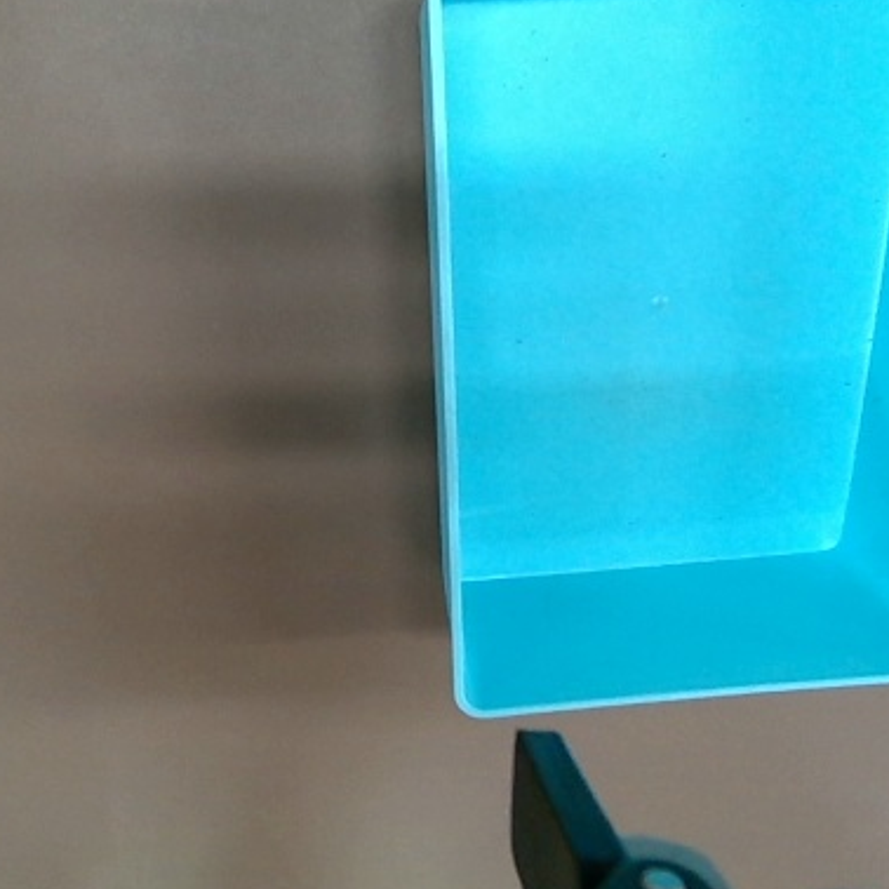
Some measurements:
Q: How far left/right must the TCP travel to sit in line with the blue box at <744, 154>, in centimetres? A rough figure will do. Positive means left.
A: -21
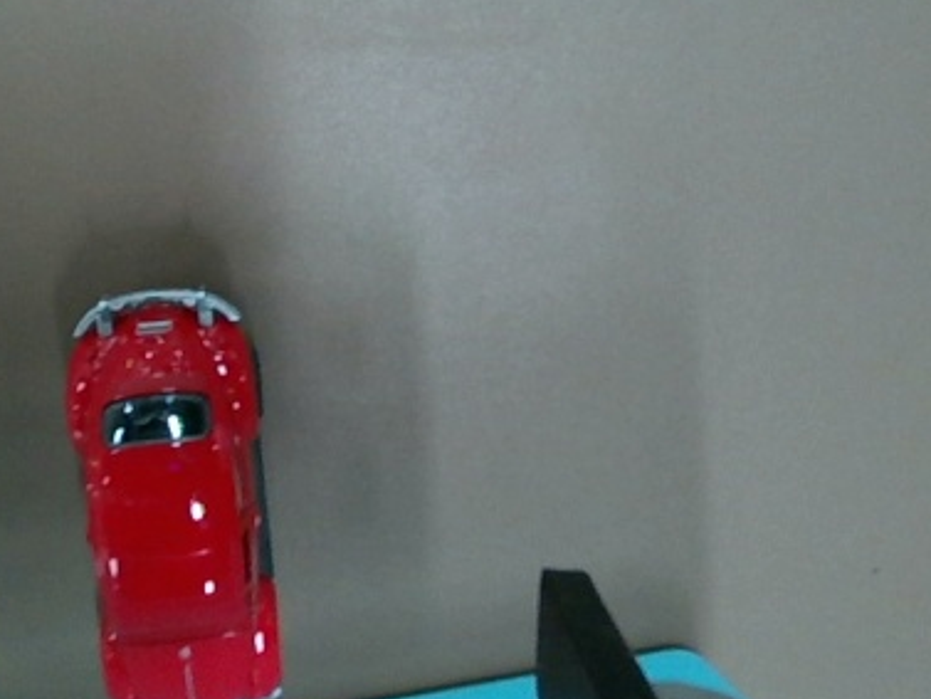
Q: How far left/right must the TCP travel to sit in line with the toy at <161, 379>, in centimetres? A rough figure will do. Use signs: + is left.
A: 3
